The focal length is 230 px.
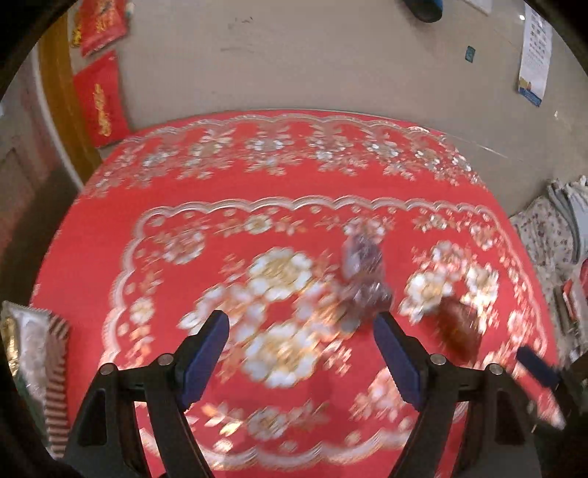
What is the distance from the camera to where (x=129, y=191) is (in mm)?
269

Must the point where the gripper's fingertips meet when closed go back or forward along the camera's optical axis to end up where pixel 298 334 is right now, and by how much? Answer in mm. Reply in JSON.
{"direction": "forward", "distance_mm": 49}

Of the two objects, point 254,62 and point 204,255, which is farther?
point 254,62

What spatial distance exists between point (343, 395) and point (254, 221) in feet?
0.637

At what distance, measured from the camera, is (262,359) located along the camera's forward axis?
167 mm

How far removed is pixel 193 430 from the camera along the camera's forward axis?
12.5 cm

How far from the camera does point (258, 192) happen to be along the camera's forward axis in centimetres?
27.0

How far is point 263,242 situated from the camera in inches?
9.02

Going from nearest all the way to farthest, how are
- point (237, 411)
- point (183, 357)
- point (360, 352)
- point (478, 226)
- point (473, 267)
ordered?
point (183, 357) < point (237, 411) < point (360, 352) < point (473, 267) < point (478, 226)

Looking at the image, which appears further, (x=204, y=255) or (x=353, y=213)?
(x=353, y=213)

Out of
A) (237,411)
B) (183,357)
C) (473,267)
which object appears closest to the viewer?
(183,357)

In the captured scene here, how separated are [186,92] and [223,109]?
0.338 ft

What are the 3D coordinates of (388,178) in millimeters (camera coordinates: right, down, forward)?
(133, -112, 307)

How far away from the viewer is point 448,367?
6.3 centimetres

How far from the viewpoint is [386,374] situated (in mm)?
162

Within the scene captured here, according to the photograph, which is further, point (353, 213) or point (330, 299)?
point (353, 213)

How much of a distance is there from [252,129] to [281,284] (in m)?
0.309

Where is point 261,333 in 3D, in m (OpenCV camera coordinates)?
(-0.032, 0.067, 0.178)

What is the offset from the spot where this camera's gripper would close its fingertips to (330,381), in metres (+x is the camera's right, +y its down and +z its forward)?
(0.025, 0.068, 0.029)

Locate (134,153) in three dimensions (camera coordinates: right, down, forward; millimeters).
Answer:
(-331, -199, 331)

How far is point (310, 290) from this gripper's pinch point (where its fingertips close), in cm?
7.3

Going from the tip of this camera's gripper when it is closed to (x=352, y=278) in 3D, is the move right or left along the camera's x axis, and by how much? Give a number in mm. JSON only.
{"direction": "right", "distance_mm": 44}

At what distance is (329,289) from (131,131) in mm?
608

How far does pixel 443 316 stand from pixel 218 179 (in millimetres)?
310

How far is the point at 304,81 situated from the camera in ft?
1.265

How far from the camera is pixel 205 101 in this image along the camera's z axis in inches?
15.55

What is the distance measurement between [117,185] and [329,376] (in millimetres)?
412
